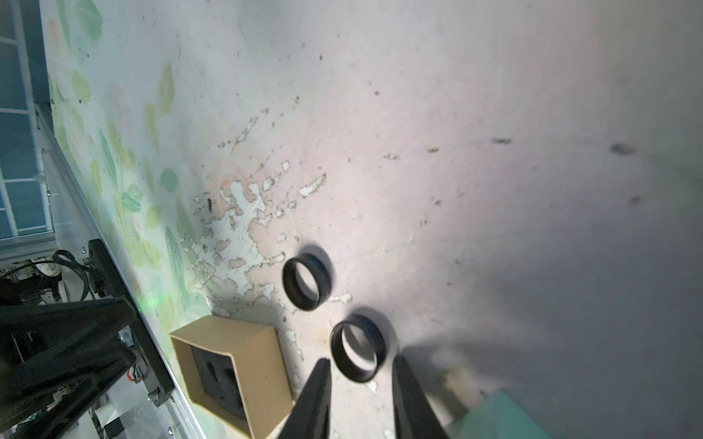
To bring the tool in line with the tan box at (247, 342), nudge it left.
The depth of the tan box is 12.5cm.
